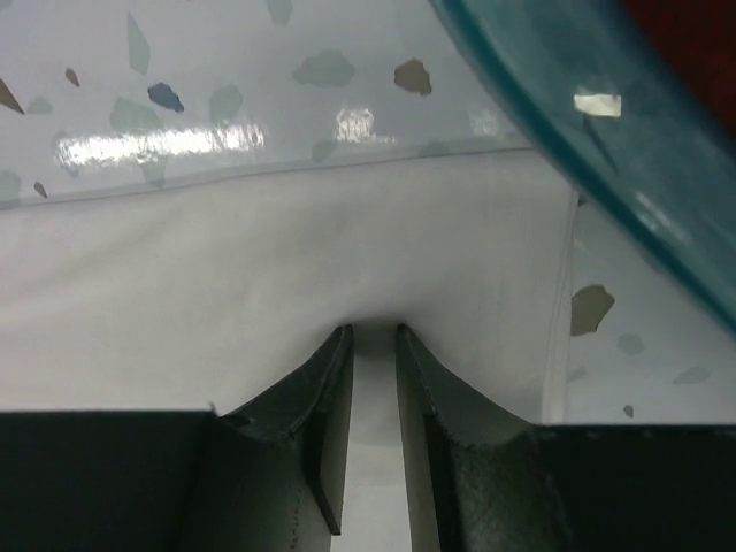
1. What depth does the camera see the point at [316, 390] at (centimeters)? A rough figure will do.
About 9 centimeters from the camera.
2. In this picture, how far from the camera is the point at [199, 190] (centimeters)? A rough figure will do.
Estimated at 14 centimeters.
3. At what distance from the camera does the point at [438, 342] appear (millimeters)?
153 millimeters.
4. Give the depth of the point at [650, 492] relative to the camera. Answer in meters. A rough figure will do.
0.03 meters.
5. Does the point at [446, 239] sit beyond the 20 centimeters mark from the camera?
nope
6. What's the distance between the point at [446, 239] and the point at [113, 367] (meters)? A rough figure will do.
Approximately 0.13 meters.
